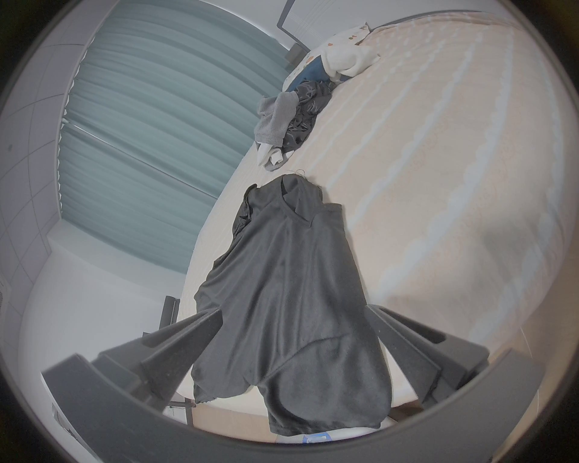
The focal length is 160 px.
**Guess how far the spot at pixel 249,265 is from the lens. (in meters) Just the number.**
0.307

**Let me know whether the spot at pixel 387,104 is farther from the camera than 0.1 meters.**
Yes.

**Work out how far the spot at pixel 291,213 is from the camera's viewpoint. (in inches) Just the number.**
9.9

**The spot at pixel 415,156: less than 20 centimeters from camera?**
Yes.

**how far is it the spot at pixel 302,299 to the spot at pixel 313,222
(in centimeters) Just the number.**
9.4

